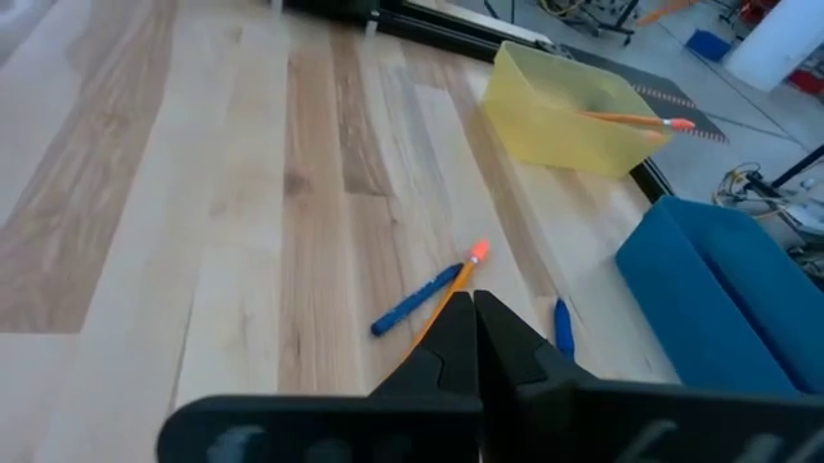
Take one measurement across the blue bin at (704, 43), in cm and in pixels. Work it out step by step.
Real size ≈ 45.2 cm
Edge pixels: (692, 36), (724, 55)
Size in pixels = sqrt((724 - 692)^2 + (55 - 36)^2) = 37 px
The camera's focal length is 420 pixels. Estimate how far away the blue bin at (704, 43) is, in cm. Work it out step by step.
Distance = focal length * real size / size in pixels = 420 * 45.2 / 37 = 513.1 cm
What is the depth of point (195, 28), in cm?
37.2
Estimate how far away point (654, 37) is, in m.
5.08
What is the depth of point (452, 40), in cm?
53.7
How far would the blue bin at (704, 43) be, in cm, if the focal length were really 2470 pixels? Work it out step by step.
Distance = focal length * real size / size in pixels = 2470 * 45.2 / 37 = 3017.4 cm
